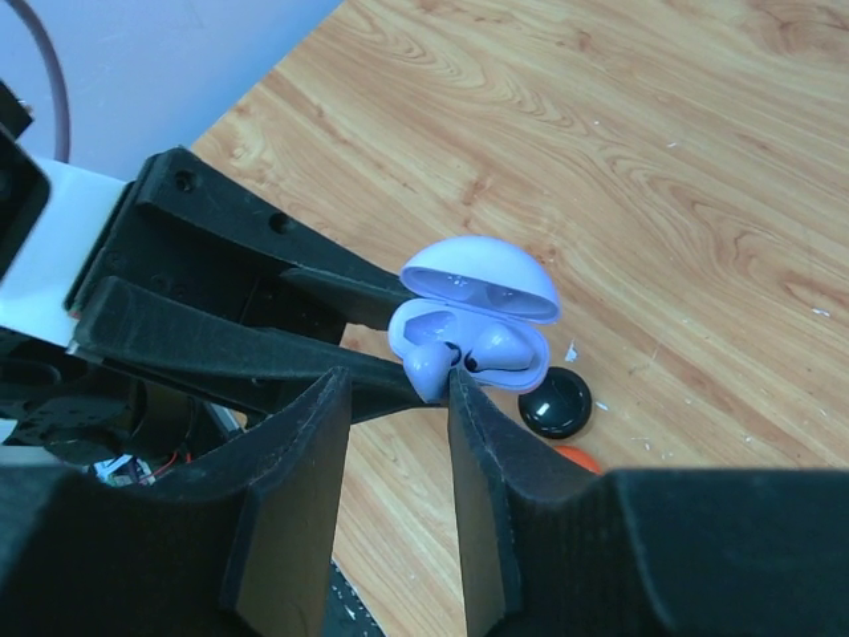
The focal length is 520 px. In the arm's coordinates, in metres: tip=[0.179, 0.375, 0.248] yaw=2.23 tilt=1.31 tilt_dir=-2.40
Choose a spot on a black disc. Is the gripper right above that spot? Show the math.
Black disc: at (555, 410)
Going straight down, the gripper lands at: (512, 480)
Gap right in the picture ≈ 0.034 m
Gap up in the picture ≈ 0.041 m
Picture right, in the arm's axes = (cos(yaw), sin(yaw)) = (cos(2.23), sin(2.23)) = (-0.612, 0.790)
Picture up, in the arm's axes = (-sin(yaw), cos(yaw)) = (-0.790, -0.612)
Move = gap right · picture right + gap up · picture up = 0.034 · (-0.612, 0.790) + 0.041 · (-0.790, -0.612) = (-0.053, 0.002) m
New position = tip + move = (0.179, 0.375) + (-0.053, 0.002) = (0.126, 0.377) m
Length of the move = √((-0.053)² + 0.002²) = 0.053 m
Lined up (within 0.02 m)? 0.053 ≥ 0.02, so no
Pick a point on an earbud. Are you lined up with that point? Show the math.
Earbud: at (499, 348)
Going straight down, the gripper lands at: (512, 480)
Gap right in the picture ≈ 0.030 m, ignoring height (the point only appears left of the landing spot because of the viewpoint)
Gap up in the picture ≈ 0.007 m
Picture right, in the arm's axes = (cos(yaw), sin(yaw)) = (cos(2.23), sin(2.23)) = (-0.612, 0.790)
Picture up, in the arm's axes = (-sin(yaw), cos(yaw)) = (-0.790, -0.612)
Move = gap right · picture right + gap up · picture up = 0.030 · (-0.612, 0.790) + 0.007 · (-0.790, -0.612) = (-0.024, 0.019) m
New position = tip + move = (0.179, 0.375) + (-0.024, 0.019) = (0.155, 0.394) m
Length of the move = √((-0.024)² + 0.019²) = 0.031 m
Lined up (within 0.02 m)? 0.031 ≥ 0.02, so no
